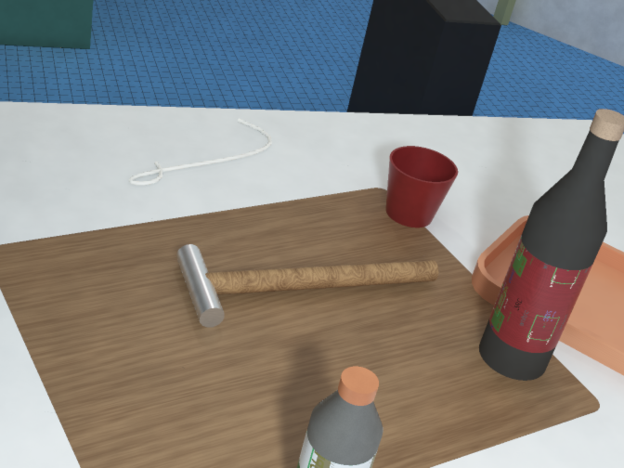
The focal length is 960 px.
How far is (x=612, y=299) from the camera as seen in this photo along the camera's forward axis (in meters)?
1.188

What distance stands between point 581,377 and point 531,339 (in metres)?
0.100

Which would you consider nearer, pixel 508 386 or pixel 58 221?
pixel 508 386

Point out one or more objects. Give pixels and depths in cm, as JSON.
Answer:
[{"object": "hammer", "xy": [287, 279], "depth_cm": 106.5}, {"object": "bottle", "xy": [552, 259], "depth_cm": 94.6}]

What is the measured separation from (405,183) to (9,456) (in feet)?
1.932

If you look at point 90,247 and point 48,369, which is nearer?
point 48,369

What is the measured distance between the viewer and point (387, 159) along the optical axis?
137.6 cm

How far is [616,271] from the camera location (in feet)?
4.073

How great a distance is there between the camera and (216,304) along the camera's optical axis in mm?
1000

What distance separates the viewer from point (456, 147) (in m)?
1.446

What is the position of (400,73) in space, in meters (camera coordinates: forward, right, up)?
(2.508, 0.231, 0.417)

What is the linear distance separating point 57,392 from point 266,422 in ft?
0.646

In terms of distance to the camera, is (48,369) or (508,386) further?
(508,386)

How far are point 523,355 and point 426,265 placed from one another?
6.80 inches

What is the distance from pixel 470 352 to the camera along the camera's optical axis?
105.6 centimetres

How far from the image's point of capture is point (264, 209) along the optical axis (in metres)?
1.209

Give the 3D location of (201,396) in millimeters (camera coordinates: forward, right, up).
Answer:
(923, -106, -156)

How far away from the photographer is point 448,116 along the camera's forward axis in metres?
1.527
